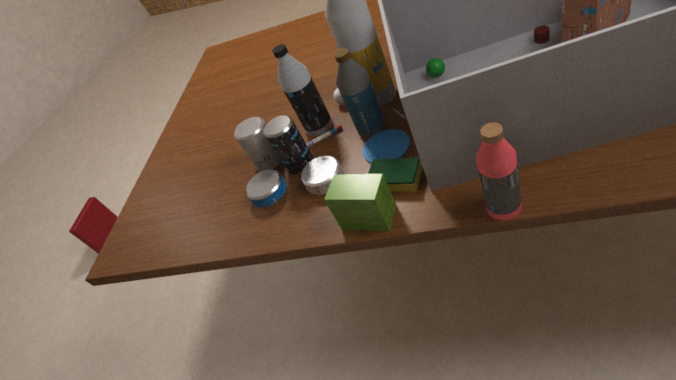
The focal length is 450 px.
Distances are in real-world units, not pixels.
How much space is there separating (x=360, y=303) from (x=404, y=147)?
722 millimetres

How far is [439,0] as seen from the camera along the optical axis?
96.4 cm

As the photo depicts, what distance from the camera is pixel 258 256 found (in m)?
0.876

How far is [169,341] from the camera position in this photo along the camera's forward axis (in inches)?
65.21

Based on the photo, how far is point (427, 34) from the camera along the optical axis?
1.020 meters

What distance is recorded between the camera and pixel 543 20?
1.004 metres

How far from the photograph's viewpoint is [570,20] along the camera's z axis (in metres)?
0.804

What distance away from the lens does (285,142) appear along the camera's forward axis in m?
0.918

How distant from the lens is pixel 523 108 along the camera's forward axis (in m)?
0.693

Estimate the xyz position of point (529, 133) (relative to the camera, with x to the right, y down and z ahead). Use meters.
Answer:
(0.314, -0.093, 0.731)

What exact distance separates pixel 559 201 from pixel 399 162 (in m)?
0.288

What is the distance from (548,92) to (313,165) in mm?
465

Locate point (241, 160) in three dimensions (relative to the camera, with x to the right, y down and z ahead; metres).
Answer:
(-0.238, -0.072, 1.103)

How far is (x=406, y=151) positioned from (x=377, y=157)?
0.061 m

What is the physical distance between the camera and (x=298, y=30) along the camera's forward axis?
146.7 cm

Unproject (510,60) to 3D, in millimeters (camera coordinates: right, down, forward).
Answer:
(247, -185, 637)

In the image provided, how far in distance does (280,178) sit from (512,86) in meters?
0.496
